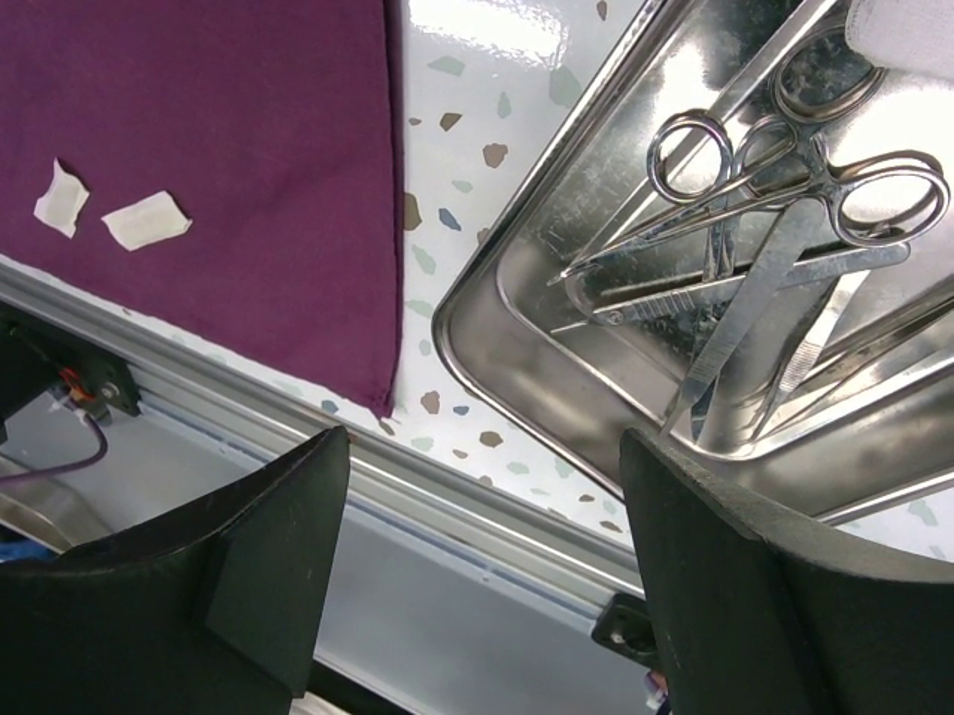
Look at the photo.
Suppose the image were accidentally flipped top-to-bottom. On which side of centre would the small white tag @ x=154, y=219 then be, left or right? Left.
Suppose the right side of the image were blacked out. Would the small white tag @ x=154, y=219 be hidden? No.
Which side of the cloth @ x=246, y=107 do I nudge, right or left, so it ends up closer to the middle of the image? Left.
